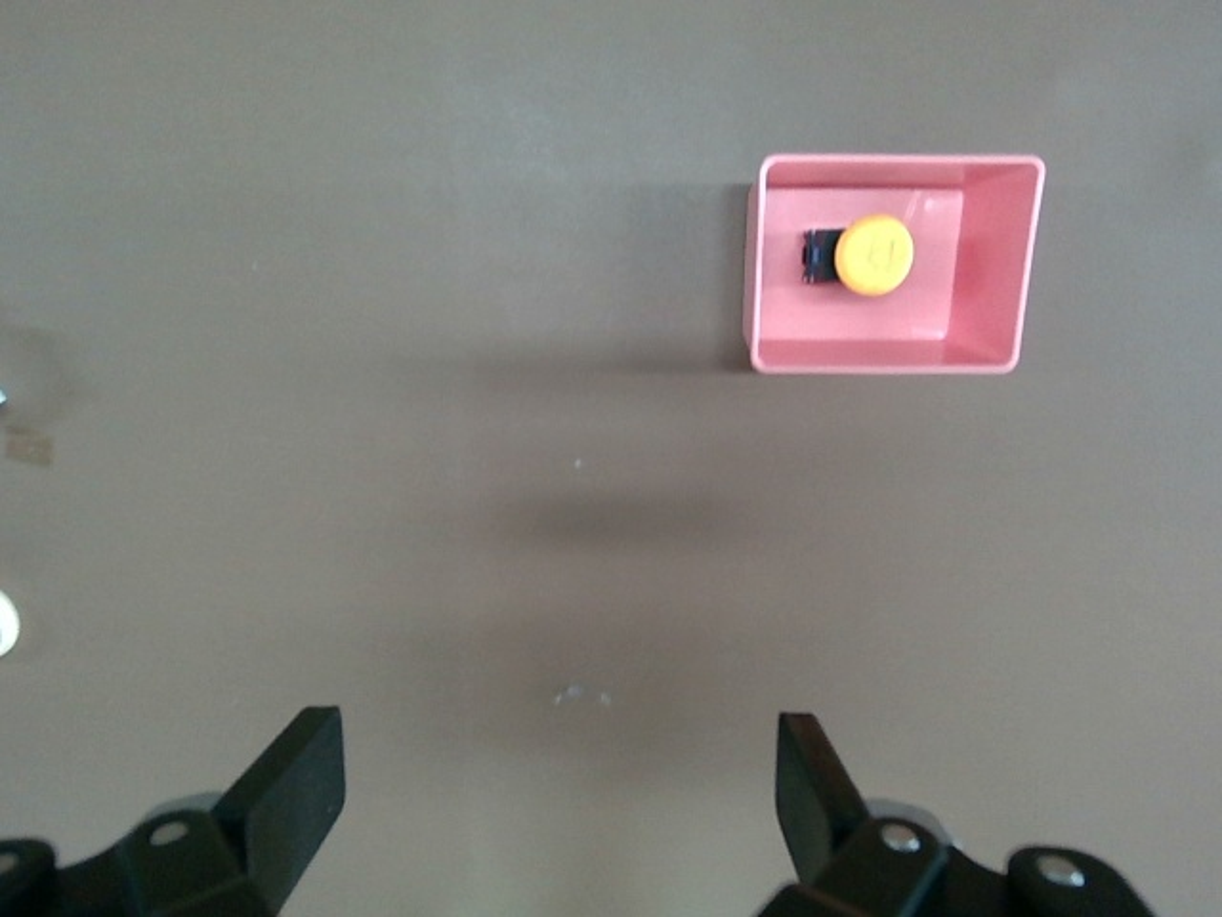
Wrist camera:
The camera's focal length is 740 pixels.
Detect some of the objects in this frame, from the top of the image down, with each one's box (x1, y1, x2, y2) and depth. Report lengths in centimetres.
1. pink plastic bin: [745, 155, 1044, 374], 44.4 cm
2. yellow round object: [834, 214, 915, 296], 36.9 cm
3. small black object: [802, 229, 844, 283], 41.0 cm
4. white round object: [0, 592, 21, 657], 50.3 cm

